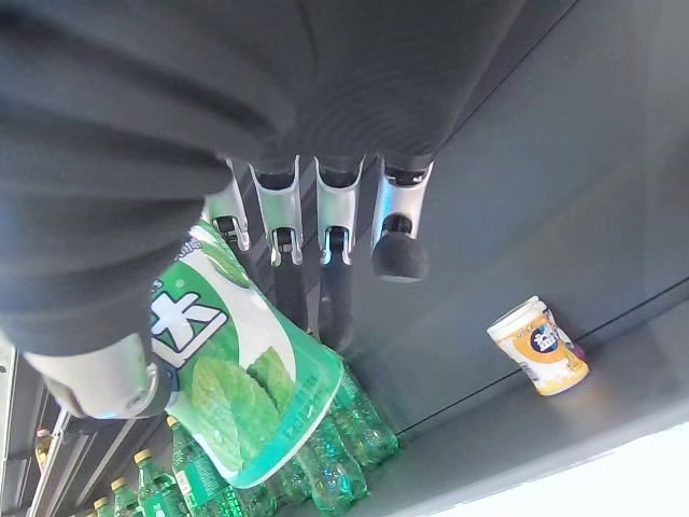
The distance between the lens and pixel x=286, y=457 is 10.8 cm.
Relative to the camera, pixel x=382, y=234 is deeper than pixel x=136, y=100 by 9.6 cm.
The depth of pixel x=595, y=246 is 38.2 cm.
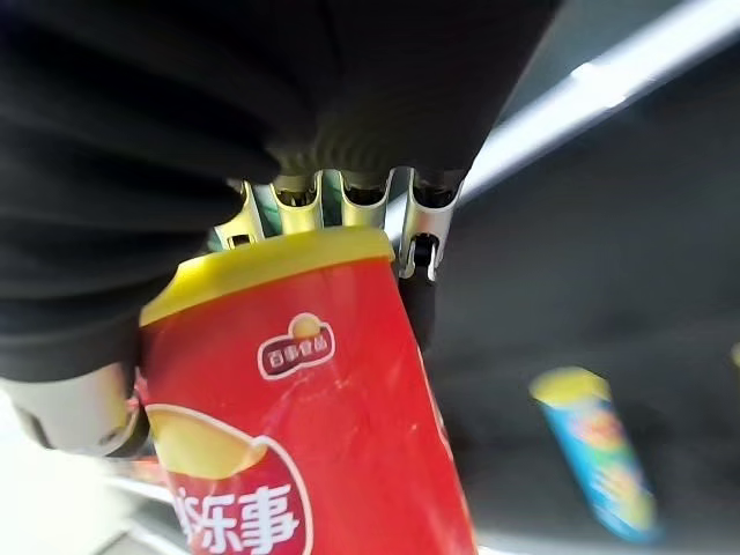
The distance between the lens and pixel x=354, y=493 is 9.9 cm.
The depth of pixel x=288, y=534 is 9.0 cm.
